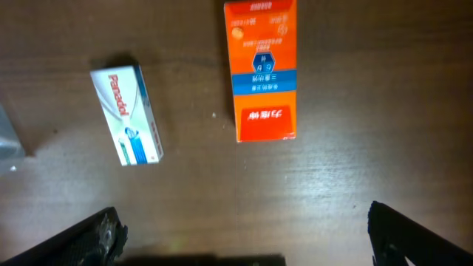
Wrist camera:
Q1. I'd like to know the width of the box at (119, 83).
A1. 2.1 inches

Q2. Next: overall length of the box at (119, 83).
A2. 4.7 inches

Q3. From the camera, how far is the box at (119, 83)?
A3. 10.6 inches

